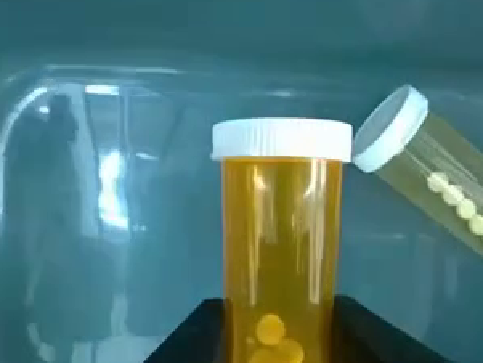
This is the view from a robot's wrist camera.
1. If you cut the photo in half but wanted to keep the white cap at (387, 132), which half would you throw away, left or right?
left
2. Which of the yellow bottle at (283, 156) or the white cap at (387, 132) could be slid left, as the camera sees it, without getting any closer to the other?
the yellow bottle
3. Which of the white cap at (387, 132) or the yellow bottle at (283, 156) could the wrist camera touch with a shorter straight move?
the yellow bottle
